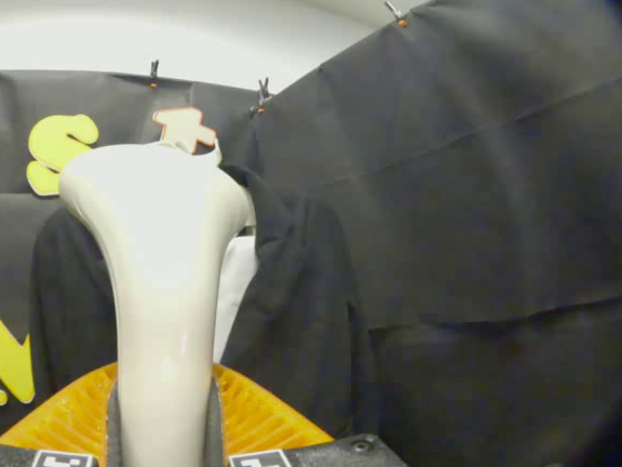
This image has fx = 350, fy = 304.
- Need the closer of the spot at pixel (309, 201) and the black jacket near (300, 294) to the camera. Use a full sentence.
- The spot at pixel (309, 201) and the black jacket near (300, 294) differ in depth, and the closer of them is the black jacket near (300, 294).
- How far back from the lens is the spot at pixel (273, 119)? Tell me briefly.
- The spot at pixel (273, 119) sits 103.9 centimeters from the camera.
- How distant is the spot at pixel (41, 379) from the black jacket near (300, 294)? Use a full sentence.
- The black jacket near (300, 294) and the spot at pixel (41, 379) sit about 33.2 centimeters from each other.
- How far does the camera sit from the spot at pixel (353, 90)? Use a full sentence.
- Measured from the camera, the spot at pixel (353, 90) is 81.9 centimeters away.
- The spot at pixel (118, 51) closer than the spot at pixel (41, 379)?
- No.
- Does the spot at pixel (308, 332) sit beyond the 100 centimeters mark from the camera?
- No.
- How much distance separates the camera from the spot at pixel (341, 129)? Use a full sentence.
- The spot at pixel (341, 129) has a depth from the camera of 85.7 centimeters.
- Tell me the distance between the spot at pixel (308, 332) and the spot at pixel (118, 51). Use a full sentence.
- The distance from the spot at pixel (308, 332) to the spot at pixel (118, 51) is 108.6 centimeters.
